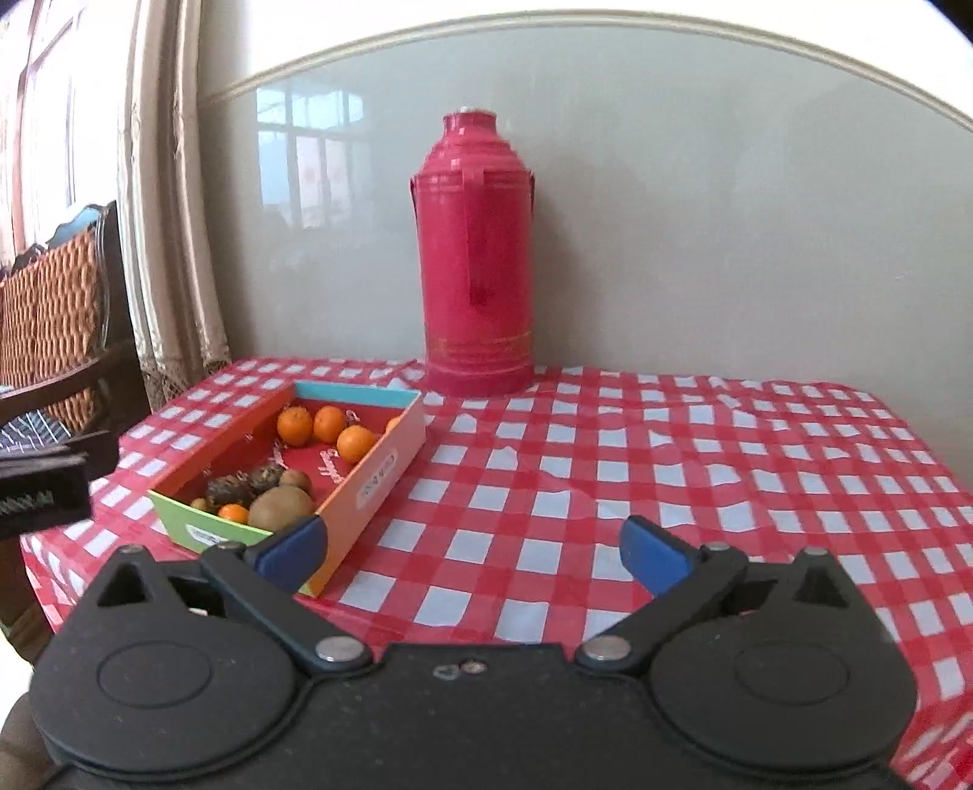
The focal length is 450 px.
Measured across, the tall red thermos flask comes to 5.3 in.
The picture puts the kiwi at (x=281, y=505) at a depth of 12.6 in.
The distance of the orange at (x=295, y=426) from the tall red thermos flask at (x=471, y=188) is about 12.4 in.
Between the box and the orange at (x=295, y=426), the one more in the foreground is the box.
